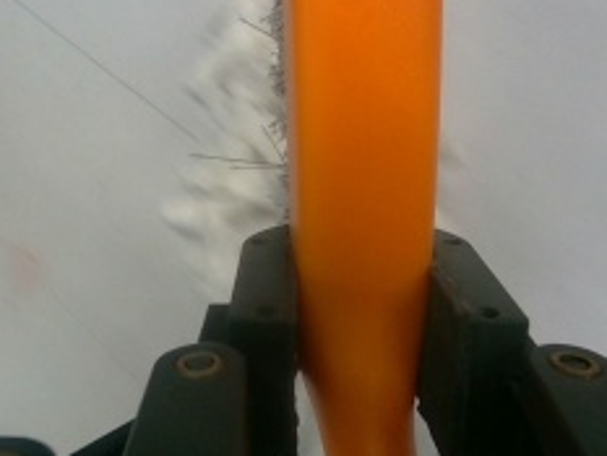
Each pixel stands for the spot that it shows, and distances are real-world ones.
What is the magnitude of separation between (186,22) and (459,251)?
0.668 ft

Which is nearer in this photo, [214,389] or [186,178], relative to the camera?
[214,389]

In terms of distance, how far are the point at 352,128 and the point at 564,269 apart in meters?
0.145

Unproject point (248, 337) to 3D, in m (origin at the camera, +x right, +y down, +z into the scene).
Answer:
(-0.007, 0.015, 0.076)

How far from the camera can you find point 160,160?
24.6cm

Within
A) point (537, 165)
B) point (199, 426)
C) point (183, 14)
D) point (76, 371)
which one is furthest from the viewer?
point (183, 14)

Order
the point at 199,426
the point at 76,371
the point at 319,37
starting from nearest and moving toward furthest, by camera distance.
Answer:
the point at 199,426 → the point at 319,37 → the point at 76,371

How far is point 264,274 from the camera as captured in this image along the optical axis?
9.0cm

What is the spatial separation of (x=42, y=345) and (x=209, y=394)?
205mm

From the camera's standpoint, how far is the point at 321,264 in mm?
88

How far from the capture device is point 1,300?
0.251m

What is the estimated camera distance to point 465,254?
0.096 metres

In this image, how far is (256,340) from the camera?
7.6 cm

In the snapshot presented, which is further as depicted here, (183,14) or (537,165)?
(183,14)

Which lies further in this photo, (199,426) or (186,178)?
(186,178)

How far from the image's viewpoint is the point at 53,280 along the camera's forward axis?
9.72 inches

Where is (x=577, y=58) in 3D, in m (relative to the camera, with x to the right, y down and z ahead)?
(0.102, -0.063, 0.211)

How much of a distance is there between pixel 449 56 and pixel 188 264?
0.436 feet

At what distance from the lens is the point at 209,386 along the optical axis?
0.067 metres

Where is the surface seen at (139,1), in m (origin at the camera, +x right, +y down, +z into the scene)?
(-0.077, -0.106, 0.266)

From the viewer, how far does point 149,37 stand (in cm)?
26.0

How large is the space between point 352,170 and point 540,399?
0.130 feet

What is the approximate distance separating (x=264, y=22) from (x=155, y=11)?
5.6 cm
